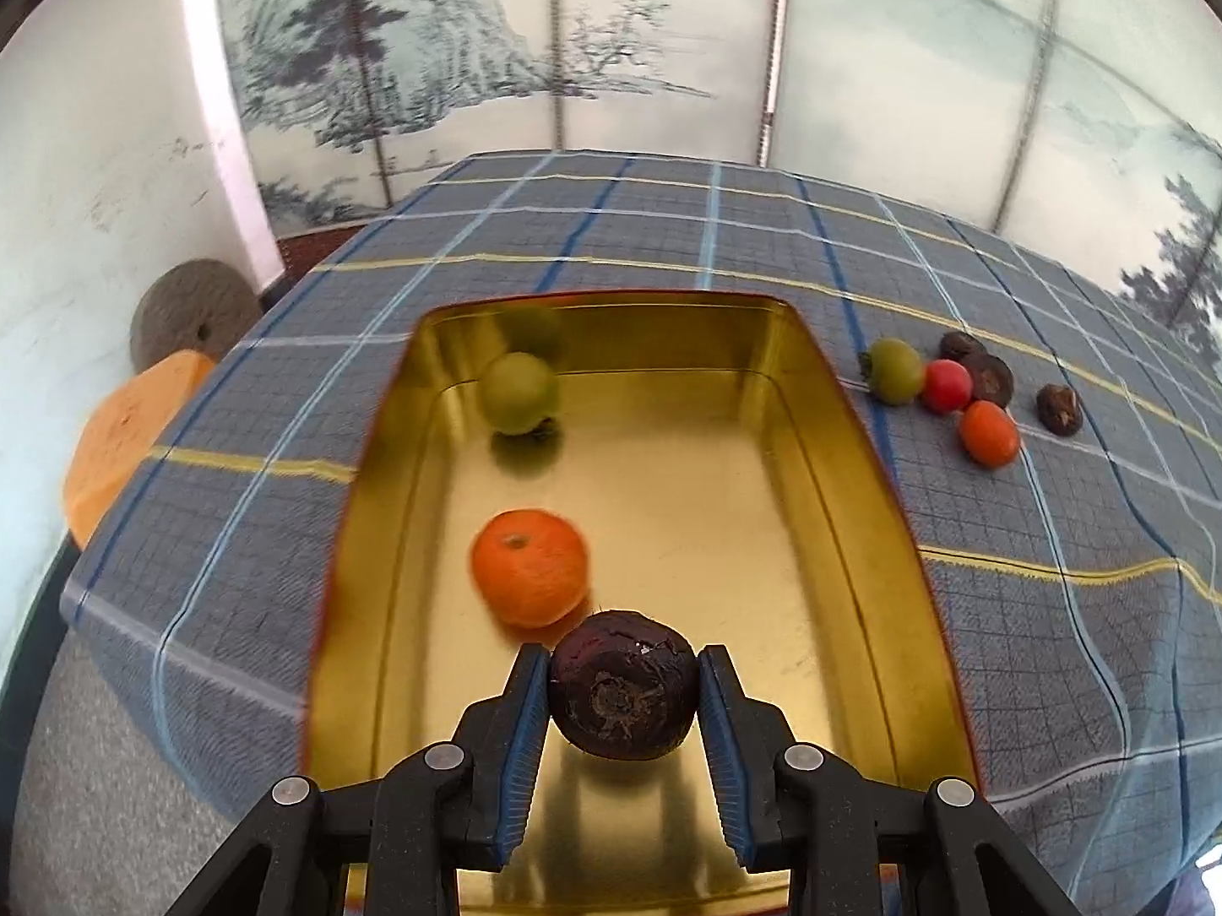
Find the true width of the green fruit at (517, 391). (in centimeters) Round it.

4 centimeters

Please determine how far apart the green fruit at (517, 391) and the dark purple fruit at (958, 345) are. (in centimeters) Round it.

27 centimeters

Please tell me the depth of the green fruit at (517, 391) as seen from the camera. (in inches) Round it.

8 inches

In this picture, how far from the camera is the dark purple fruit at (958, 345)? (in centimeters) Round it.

27 centimeters

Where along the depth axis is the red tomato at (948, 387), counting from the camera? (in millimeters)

238 millimeters

